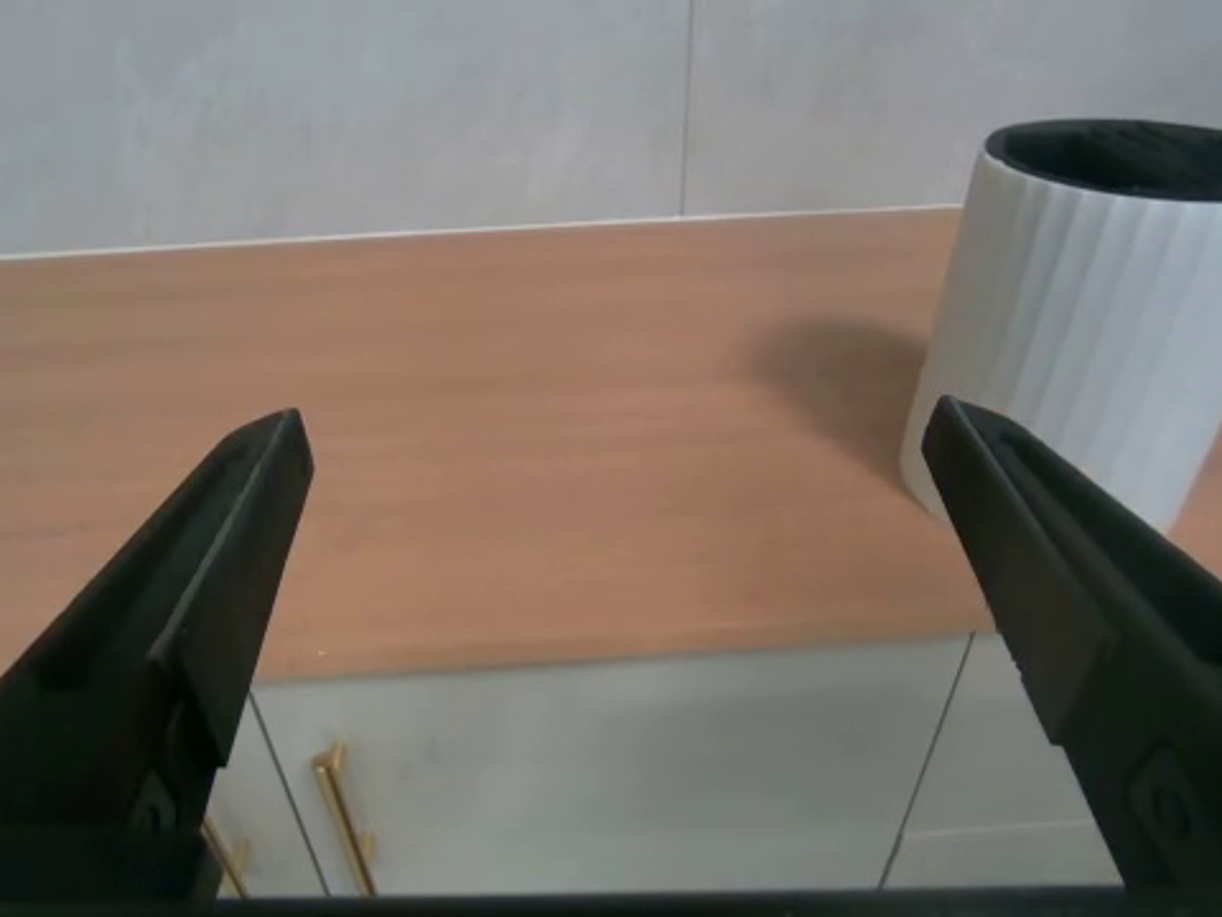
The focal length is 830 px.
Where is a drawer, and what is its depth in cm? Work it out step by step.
Pixel: (701, 773)
Edge pixels: (298, 803), (923, 762)
Span in the image = √((923 - 298)² + (803 - 762)²) = 626 px
Physical span ≈ 37.8 cm
Distance from the camera = focal length × physical span / span in the image = 830 × 37.8 / 626 = 50.1 cm
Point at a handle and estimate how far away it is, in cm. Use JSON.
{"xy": [355, 839], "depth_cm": 49.0}
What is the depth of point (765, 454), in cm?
51.8
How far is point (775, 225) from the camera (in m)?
0.848
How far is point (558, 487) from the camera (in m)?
0.499
